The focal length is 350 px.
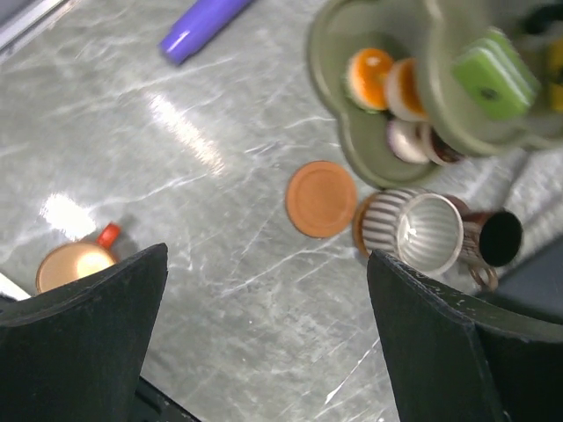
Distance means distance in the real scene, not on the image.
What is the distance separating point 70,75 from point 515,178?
58.0cm

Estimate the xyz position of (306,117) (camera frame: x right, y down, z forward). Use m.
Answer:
(0.031, -0.112, 0.401)

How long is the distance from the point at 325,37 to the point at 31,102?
1.017 feet

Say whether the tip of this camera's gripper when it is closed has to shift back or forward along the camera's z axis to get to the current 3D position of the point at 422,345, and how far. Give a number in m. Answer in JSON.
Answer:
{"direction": "back", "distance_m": 0.059}

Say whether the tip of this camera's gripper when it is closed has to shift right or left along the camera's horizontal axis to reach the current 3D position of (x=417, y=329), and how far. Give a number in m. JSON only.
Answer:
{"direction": "right", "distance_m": 0.043}

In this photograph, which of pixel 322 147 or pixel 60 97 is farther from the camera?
pixel 322 147

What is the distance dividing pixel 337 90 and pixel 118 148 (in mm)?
247

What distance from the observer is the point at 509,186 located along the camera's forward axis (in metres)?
0.499

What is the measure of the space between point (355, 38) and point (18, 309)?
1.395ft

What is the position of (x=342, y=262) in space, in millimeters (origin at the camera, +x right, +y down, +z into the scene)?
(77, 61, 425)

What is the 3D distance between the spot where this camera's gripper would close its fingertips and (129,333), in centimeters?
6.1

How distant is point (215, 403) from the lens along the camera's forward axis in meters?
0.388

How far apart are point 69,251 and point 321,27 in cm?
34.3

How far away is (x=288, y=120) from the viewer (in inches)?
15.53

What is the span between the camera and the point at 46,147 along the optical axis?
0.327 m

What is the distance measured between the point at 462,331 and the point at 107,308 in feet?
0.300

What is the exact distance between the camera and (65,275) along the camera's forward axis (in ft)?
0.948

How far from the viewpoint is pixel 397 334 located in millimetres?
110

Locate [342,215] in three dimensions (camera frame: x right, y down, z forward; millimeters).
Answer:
(75, 3, 415)

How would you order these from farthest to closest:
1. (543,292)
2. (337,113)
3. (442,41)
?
(543,292) > (337,113) > (442,41)

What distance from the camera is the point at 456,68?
10.93 inches

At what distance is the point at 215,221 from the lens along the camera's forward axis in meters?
0.377

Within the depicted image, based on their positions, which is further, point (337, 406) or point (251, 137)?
point (337, 406)

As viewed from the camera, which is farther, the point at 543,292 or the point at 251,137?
the point at 543,292

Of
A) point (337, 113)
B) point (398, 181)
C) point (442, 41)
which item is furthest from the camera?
point (398, 181)

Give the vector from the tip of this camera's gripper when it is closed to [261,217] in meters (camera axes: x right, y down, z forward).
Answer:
(-0.015, -0.013, 0.243)

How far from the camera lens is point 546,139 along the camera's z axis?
31.2 cm
